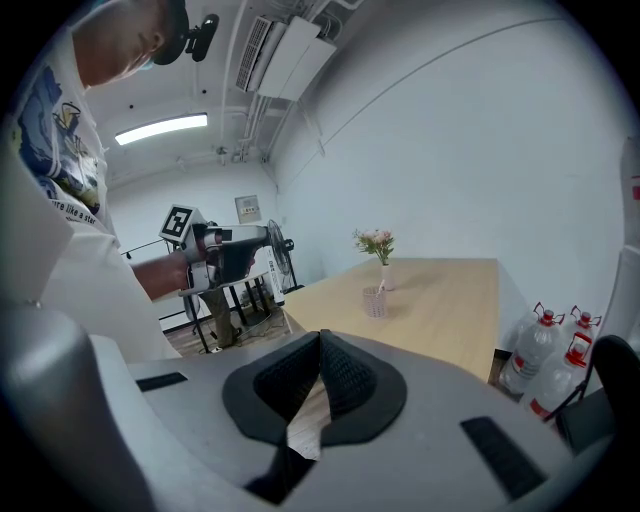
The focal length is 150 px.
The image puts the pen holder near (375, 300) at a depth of 50 centimetres.
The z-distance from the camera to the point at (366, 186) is 130 centimetres.
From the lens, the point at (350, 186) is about 146 centimetres away.
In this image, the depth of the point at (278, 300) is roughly 25 centimetres.
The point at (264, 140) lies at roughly 236 centimetres from the camera.
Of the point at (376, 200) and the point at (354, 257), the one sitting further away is the point at (354, 257).
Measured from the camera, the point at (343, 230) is 173 centimetres away.
